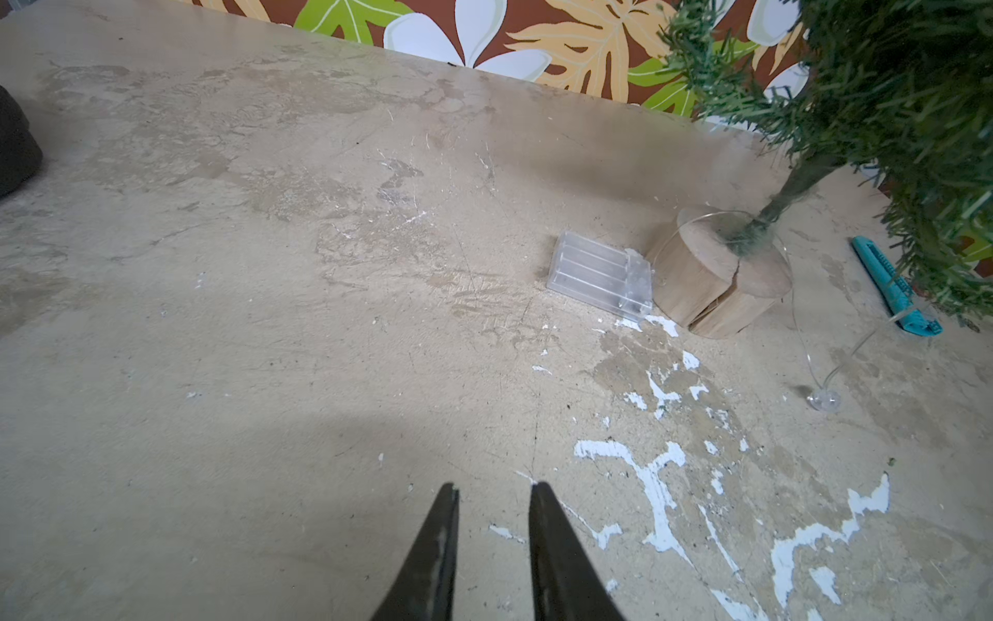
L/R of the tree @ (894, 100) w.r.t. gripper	Right.
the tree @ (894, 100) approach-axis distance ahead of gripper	4.6 in.
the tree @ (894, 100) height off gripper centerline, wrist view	3.7 in up.
